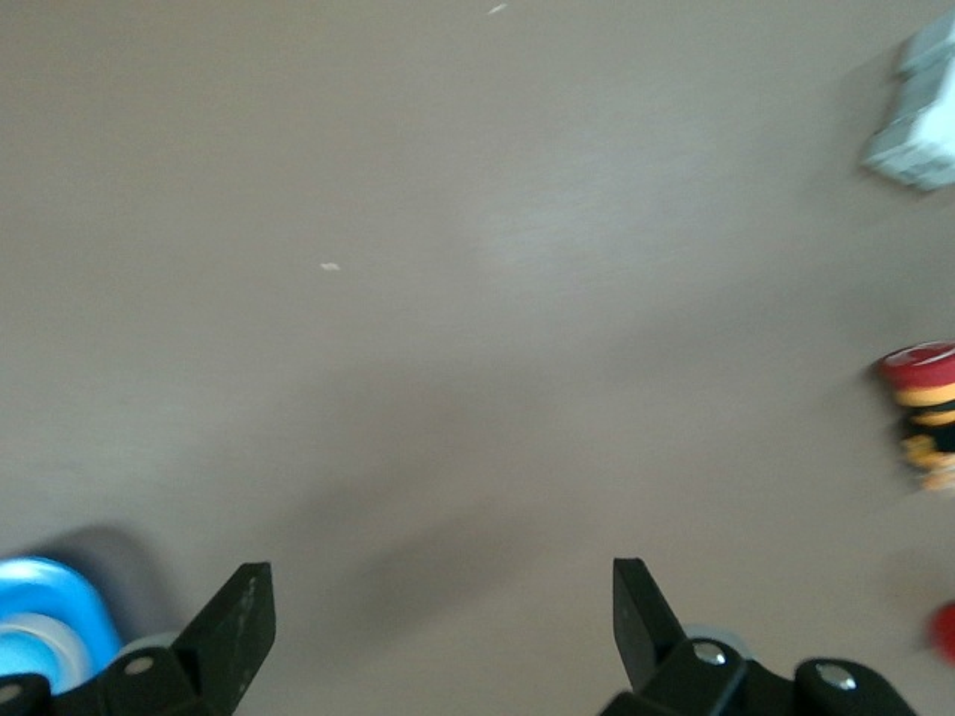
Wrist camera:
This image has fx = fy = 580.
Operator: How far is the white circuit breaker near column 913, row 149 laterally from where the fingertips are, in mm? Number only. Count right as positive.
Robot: 230
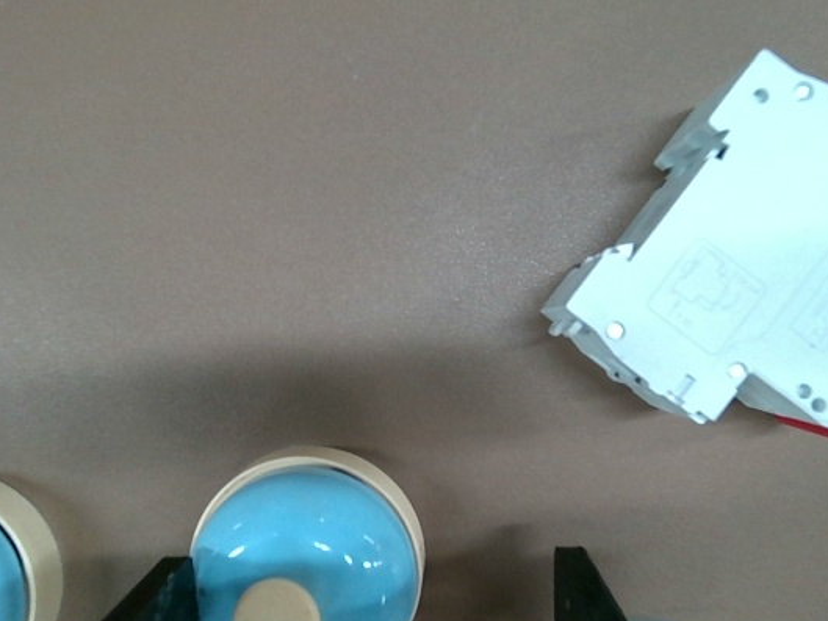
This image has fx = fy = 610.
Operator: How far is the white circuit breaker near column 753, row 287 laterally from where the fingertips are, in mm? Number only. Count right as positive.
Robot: 85
